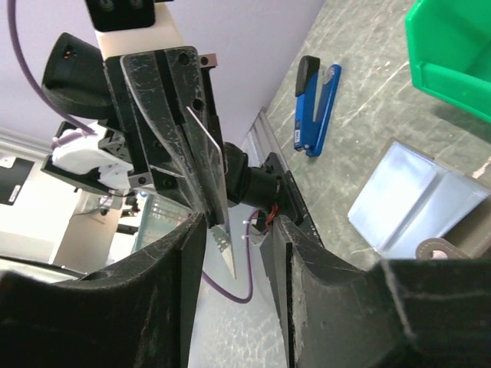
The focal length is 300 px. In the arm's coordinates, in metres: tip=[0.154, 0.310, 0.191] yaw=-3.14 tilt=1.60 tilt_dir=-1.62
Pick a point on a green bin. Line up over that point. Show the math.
Green bin: pixel (447, 31)
Where the gripper would land: (477, 287)
Offset right in the picture ≈ 0.097 m, after correcting for the viewing angle (in raw pixels, the point is left of the landing spot)
Offset up in the picture ≈ 0.171 m
Picture right, in the arm's axes = (cos(yaw), sin(yaw)) = (cos(-3.14), sin(-3.14)) = (-1.000, -0.002)
Picture up, in the arm's axes = (-sin(yaw), cos(yaw)) = (0.002, -1.000)
Move = offset right × picture right + offset up × picture up = 0.097 × (-1.000, -0.002) + 0.171 × (0.002, -1.000) = (-0.097, -0.171) m
Target = tip + move = (0.154, 0.310) + (-0.097, -0.171) = (0.057, 0.139) m
Length of the move = √((-0.097)² + (-0.171)²) = 0.197 m
Lined up before moving (within 0.02 m)? 0.197 ≥ 0.02, so no
